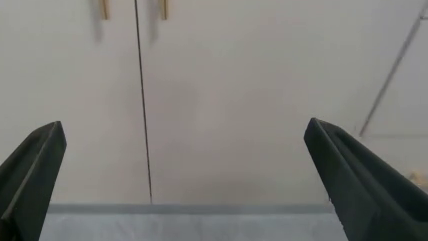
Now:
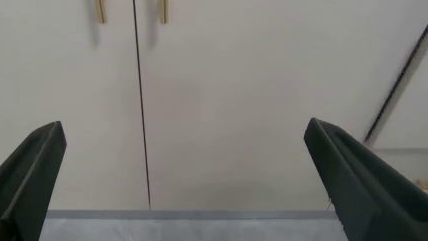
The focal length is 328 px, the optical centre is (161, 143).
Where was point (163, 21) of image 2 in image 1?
[164, 17]
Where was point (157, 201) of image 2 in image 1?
[158, 196]
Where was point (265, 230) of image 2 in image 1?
[265, 225]
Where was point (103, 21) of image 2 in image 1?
[106, 17]
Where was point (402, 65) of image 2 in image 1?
[395, 59]
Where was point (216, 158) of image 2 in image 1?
[216, 152]
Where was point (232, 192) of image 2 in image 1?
[232, 186]
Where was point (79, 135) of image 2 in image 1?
[82, 130]
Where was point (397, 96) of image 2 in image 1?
[391, 90]
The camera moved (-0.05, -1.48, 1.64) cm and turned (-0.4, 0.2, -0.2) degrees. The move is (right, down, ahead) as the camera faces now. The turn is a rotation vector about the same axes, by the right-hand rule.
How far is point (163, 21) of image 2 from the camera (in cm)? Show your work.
Match in image 1: (164, 17)
Lens distortion: small
With the camera's turn undone = (164, 17) rotated by (0.4, -0.2, 0.2) degrees = (163, 14)
Shift in y = 14 - 21 = -7 px, too small to triangulate
Estimated depth ≈ 41.9 cm
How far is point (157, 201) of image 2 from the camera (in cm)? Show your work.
Match in image 1: (158, 196)
Lens distortion: small
With the camera's turn undone = (158, 196) rotated by (0.4, -0.2, 0.2) degrees = (157, 194)
Shift in y = 194 - 201 = -7 px, too small to triangulate
Estimated depth ≈ 70.6 cm
